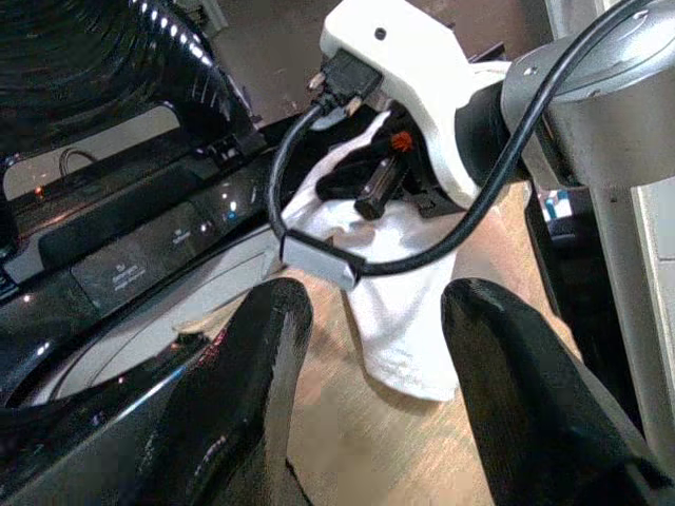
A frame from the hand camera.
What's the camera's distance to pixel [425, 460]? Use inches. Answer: The camera is separated from pixel [425, 460] by 10.4 in.
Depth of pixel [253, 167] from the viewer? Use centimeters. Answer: Relative to the camera, pixel [253, 167] sits at a depth of 66.9 cm.
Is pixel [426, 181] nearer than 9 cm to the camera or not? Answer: No.
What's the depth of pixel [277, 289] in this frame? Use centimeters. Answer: The distance from the camera to pixel [277, 289] is 9.1 cm.
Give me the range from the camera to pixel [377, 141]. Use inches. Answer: The camera sees pixel [377, 141] at a depth of 8.1 in.
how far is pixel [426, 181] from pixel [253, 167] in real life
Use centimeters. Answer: The direct distance between pixel [253, 167] and pixel [426, 181] works out to 51.4 cm.
